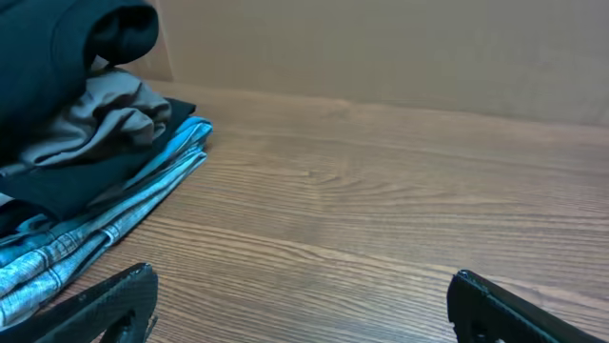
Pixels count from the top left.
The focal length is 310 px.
[INFO] fingers to the cloth at column 39, row 272 forward along the gripper's pointing direction: 111 mm
[INFO] end effector tip to the dark garment at column 58, row 190 distance: 235 mm
[INFO] forward reach from the gripper tips to the grey garment at column 112, row 122: 193 mm
